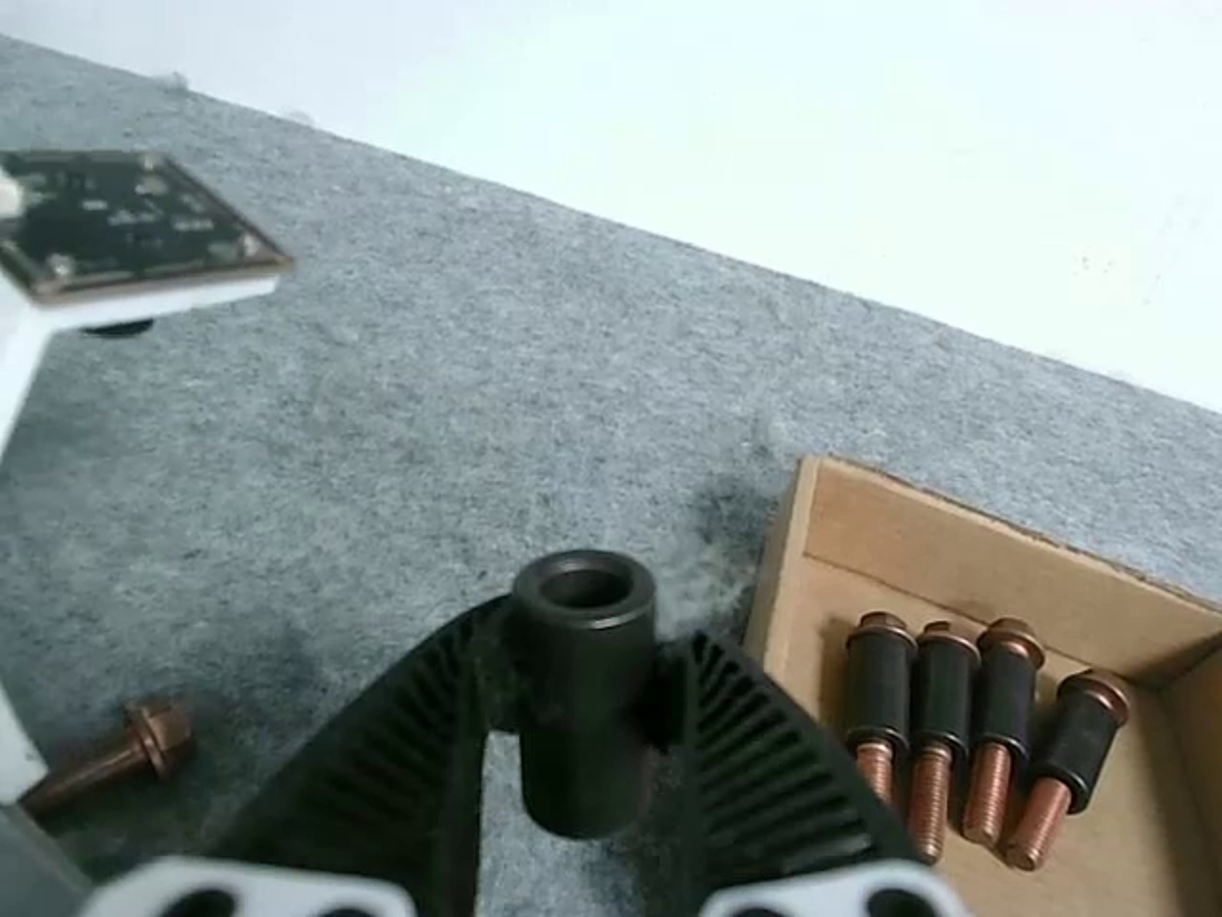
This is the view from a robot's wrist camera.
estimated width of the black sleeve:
2.1 cm
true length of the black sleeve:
4.1 cm
